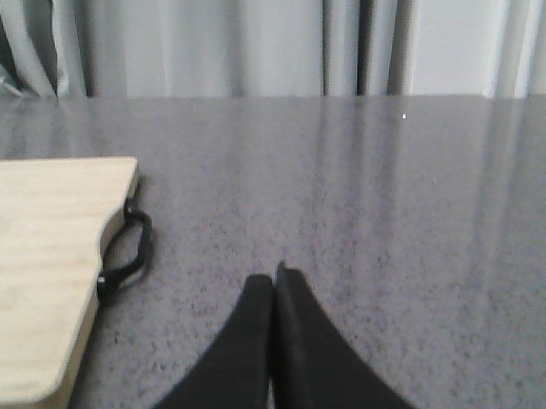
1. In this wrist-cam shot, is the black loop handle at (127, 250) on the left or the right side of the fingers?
left
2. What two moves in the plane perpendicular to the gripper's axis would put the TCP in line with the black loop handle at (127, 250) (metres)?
0.098 m to the left and 0.098 m down
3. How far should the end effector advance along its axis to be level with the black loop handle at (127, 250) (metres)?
0.203 m
